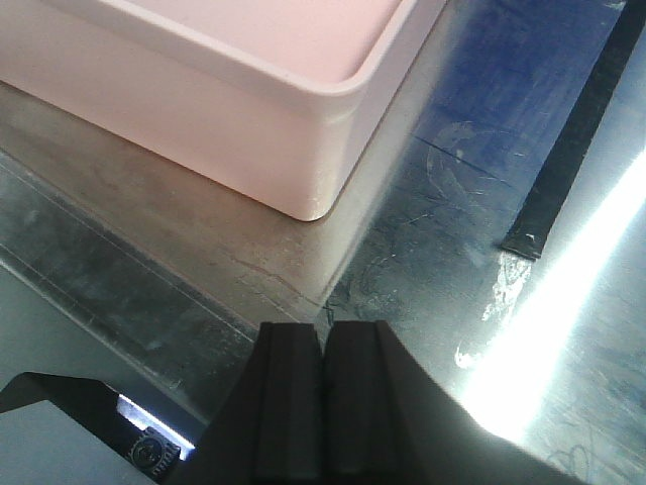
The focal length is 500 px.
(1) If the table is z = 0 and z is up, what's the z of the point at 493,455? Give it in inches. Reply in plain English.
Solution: It's 5.0 in up.
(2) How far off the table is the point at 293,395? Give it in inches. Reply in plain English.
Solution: It's 4.3 in up.
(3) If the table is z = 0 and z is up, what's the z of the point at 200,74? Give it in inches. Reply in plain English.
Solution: It's 3.2 in up.
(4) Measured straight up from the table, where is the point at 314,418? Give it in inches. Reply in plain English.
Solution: It's 4.4 in up.
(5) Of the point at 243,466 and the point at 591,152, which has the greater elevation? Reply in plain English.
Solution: It's the point at 243,466.
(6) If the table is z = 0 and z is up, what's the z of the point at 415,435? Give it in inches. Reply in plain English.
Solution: Its height is 4.8 in.
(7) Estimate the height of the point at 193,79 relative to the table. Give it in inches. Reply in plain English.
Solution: It's 3.0 in up.
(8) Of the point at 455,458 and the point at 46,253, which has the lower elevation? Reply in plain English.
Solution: It's the point at 46,253.
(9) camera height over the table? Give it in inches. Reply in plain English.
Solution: It's 7.7 in up.
